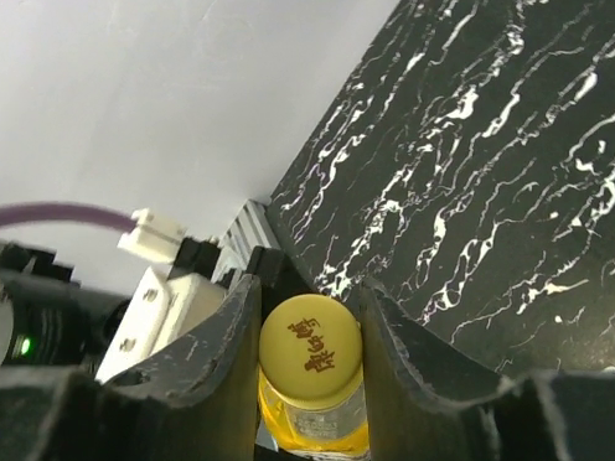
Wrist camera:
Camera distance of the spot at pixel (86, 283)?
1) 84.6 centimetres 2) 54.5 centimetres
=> 1) 84.6 centimetres
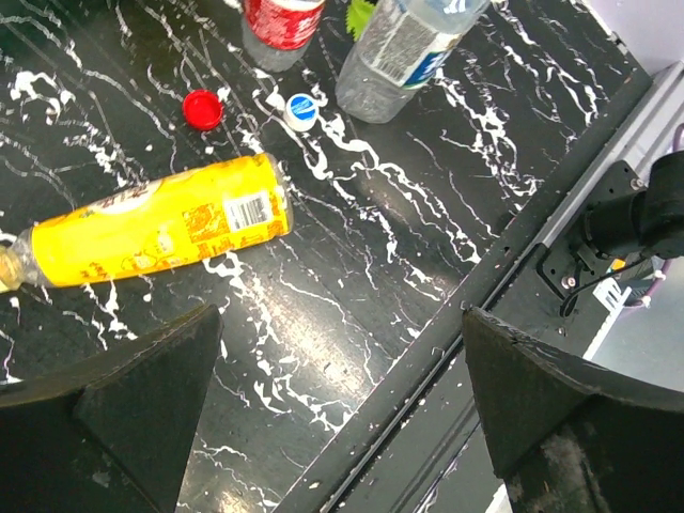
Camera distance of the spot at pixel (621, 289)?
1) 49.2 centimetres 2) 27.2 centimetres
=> 1) 49.2 centimetres
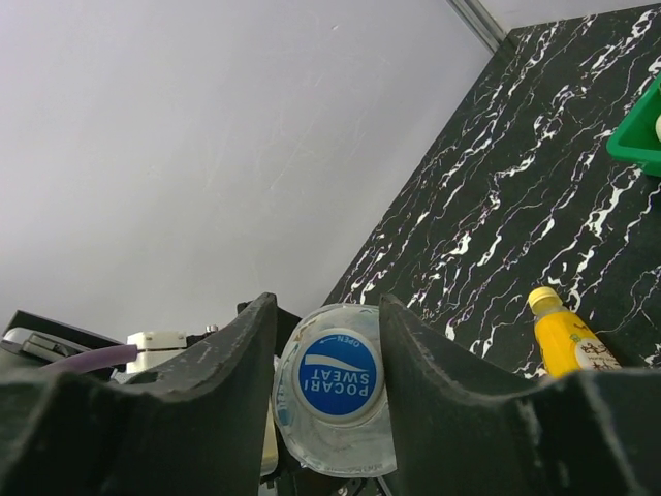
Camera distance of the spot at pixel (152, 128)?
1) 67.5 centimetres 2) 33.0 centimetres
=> 1) 67.5 centimetres
